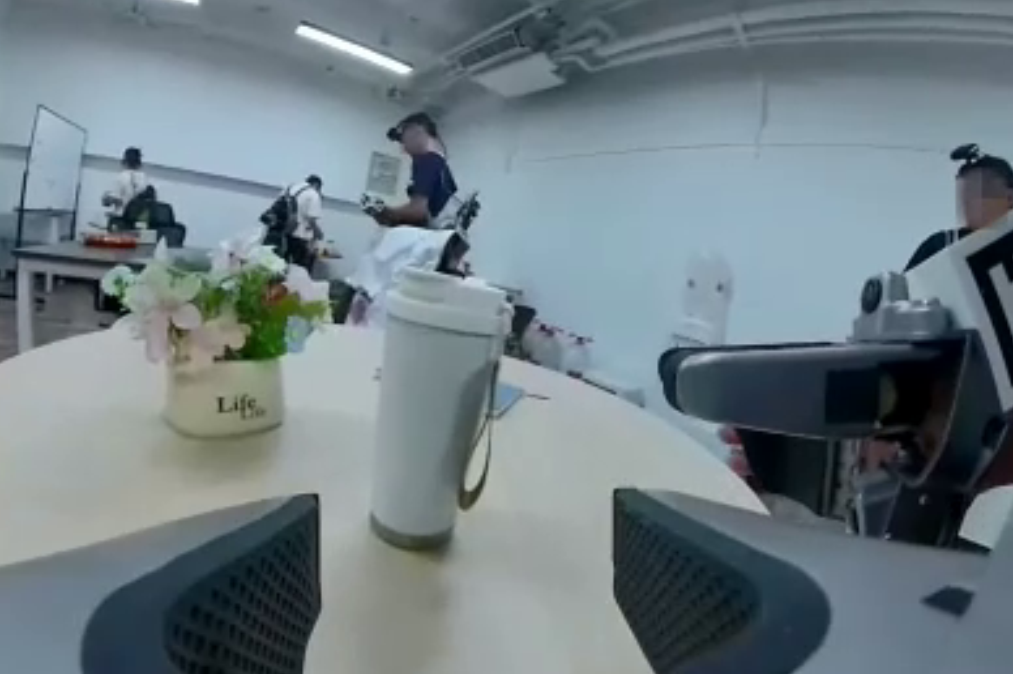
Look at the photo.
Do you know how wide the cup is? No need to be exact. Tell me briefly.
Approximately 0.07 meters.
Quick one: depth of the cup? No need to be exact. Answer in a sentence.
The camera is 0.25 meters from the cup.
